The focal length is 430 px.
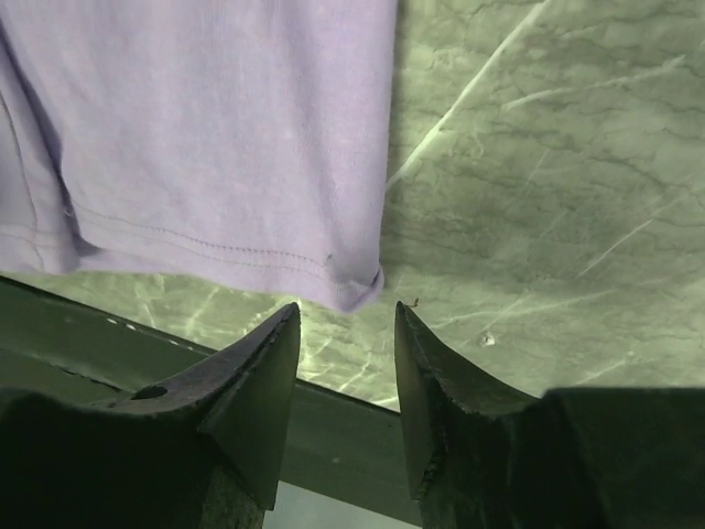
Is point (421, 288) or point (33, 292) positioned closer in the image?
point (421, 288)

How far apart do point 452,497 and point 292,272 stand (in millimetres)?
126

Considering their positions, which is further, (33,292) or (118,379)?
(118,379)

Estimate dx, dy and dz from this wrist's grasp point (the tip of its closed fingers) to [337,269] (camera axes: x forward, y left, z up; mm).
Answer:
(23, 4, 16)

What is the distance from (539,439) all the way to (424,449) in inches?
1.81

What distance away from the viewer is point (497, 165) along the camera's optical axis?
0.473 ft

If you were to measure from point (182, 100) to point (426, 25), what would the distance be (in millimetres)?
87

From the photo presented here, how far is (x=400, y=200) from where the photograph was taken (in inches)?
6.30

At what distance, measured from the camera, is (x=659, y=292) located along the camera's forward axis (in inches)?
6.27

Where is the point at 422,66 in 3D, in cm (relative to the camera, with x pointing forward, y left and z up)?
(13.1, -1.9, 5.9)

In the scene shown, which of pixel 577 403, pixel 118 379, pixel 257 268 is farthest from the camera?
pixel 118 379

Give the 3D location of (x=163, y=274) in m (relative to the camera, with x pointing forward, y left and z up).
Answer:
(0.213, 0.098, -0.006)

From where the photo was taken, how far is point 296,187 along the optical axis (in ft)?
0.523

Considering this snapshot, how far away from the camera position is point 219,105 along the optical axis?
14.9 cm

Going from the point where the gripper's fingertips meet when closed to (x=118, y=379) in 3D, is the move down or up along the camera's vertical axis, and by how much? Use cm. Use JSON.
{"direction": "down", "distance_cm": 5.6}

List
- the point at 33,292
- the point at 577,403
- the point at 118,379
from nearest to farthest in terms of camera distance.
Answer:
the point at 577,403, the point at 33,292, the point at 118,379

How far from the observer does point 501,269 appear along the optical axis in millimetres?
168

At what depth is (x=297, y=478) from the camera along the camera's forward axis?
0.998 ft

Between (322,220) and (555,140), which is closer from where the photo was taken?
(555,140)

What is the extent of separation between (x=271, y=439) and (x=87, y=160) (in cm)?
14.3

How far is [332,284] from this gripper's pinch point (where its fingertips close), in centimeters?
2.9

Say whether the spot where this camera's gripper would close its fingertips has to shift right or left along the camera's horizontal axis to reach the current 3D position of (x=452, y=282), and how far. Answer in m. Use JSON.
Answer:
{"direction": "right", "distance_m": 0.042}

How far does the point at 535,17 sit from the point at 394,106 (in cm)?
4.6

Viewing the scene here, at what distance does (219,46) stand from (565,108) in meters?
0.110

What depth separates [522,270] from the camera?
0.547 feet

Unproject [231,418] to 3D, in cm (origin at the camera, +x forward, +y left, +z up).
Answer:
(7.5, 2.3, -2.7)

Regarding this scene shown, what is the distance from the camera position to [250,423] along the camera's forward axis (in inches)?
3.43
